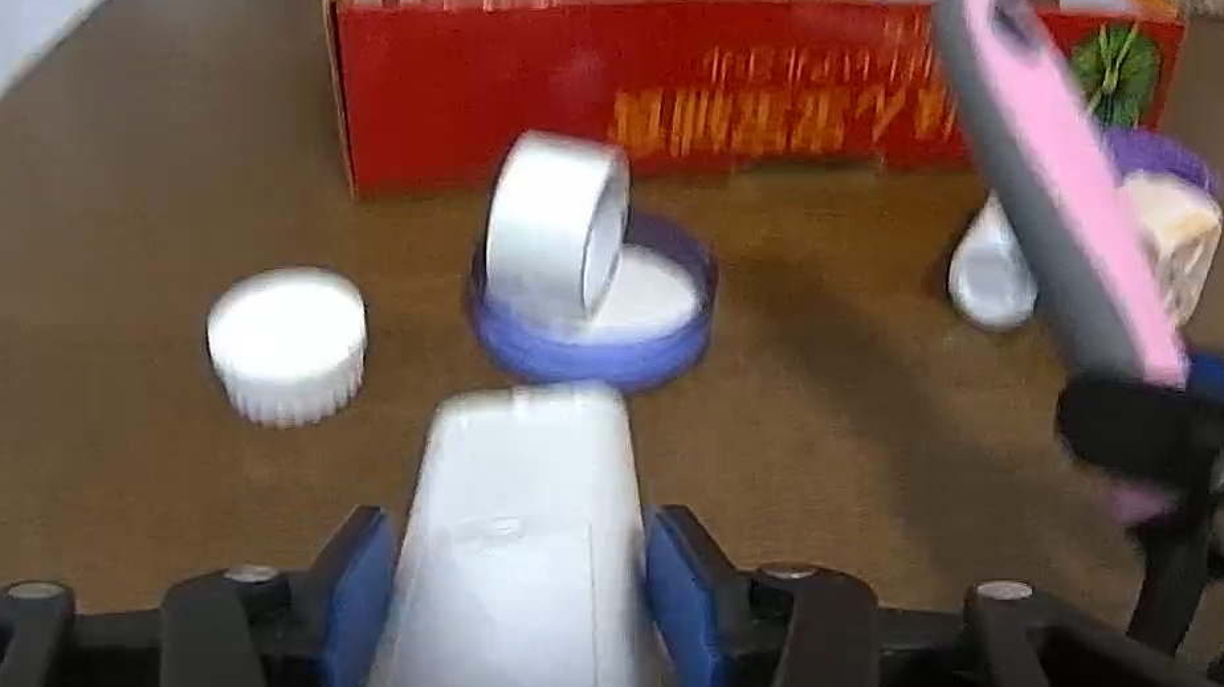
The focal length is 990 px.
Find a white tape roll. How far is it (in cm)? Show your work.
Position in the image: (562, 200)
Opposite edges: (539, 319), (572, 140)
Apparent size = √((572 - 539)² + (319 - 140)²) = 182 px
True size ≈ 4.7 cm
Distance = focal length × true size / apparent size = 990 × 4.7 / 182 = 25.6 cm
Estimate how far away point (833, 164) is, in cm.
35.4
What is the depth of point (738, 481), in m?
0.23
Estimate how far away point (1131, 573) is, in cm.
19.6
